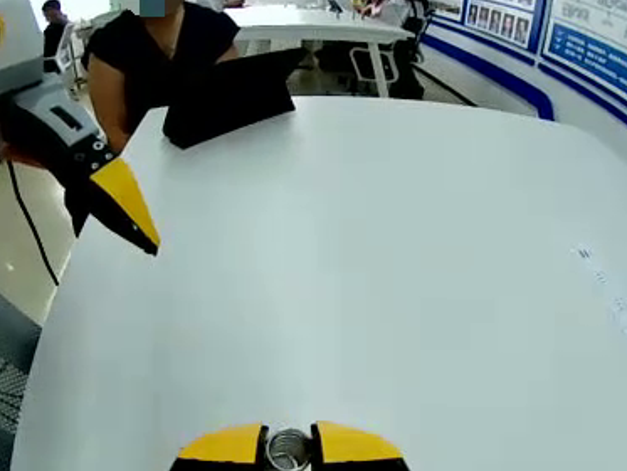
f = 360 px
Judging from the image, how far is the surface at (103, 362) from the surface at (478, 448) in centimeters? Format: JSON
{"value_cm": 27.8}
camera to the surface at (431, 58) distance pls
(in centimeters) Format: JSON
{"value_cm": 363.0}
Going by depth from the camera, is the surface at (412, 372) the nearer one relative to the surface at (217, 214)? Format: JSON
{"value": true}
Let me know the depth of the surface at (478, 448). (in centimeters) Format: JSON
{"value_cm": 18.9}
